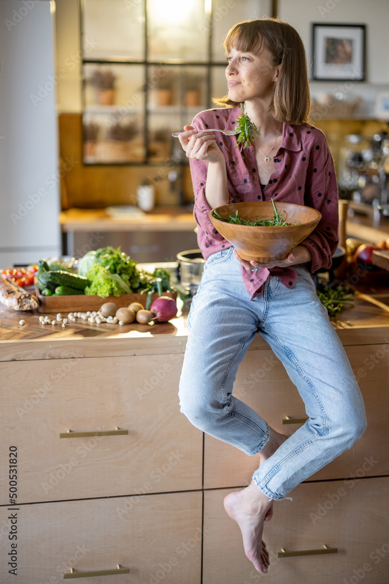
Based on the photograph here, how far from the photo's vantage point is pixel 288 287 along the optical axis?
1510mm

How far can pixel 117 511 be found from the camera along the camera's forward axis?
160cm

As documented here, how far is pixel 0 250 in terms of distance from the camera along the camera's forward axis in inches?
133

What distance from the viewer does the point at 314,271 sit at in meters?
1.60

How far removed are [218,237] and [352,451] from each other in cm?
75

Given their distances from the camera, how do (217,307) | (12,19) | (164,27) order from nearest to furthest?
(217,307)
(12,19)
(164,27)

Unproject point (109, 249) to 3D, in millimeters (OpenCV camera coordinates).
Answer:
(-273, -137, 1837)

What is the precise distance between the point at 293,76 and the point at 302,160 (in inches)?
8.7

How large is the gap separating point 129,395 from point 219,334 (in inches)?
12.7

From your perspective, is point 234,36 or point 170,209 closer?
point 234,36

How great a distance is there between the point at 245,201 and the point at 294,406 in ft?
1.97

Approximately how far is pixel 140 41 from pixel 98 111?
1.73 ft

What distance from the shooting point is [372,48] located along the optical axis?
146 inches

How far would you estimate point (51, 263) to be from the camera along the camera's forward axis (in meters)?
1.87

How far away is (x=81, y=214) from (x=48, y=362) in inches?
95.0

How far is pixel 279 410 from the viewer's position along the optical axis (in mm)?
1635

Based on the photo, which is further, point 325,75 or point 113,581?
point 325,75

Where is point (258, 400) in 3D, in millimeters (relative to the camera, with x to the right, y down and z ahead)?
(181, 305, 1614)

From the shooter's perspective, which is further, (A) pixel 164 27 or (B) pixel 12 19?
(A) pixel 164 27

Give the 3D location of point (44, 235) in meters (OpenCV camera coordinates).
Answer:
(-0.89, -0.34, 3.42)

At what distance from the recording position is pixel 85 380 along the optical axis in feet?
4.99

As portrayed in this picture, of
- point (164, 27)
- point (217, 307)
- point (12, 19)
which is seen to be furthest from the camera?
point (164, 27)

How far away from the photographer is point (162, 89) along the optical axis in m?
3.91
